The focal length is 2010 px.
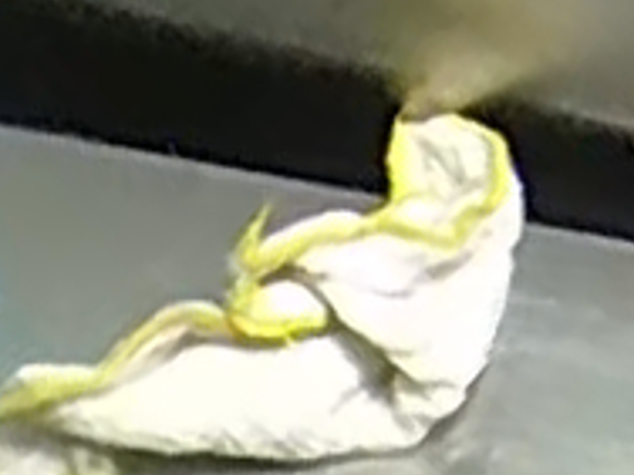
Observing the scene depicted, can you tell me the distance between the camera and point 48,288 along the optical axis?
2.285 feet

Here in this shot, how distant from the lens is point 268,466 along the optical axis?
63.9cm

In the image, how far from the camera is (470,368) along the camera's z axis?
64.7 cm

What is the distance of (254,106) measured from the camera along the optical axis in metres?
0.727

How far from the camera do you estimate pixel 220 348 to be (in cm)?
63.2

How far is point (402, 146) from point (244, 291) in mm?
110

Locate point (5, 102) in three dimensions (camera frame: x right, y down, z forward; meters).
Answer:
(-0.112, -0.049, 0.736)

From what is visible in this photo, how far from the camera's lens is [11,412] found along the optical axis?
630 millimetres

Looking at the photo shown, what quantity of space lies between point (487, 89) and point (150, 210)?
0.125m

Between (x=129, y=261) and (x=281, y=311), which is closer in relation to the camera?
(x=281, y=311)

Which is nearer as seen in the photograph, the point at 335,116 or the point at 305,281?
the point at 305,281

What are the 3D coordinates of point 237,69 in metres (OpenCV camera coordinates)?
(-0.028, -0.061, 0.725)

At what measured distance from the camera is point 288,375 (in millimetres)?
636

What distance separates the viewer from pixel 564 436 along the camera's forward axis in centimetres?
66.1

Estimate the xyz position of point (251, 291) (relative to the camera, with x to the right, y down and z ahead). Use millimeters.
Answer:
(-20, 17, 632)

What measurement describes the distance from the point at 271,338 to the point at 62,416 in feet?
0.223

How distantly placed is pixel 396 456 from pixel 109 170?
0.151 meters

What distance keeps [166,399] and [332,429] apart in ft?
0.173

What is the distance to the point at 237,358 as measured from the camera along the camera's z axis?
0.633 meters

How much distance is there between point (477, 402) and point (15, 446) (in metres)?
0.149
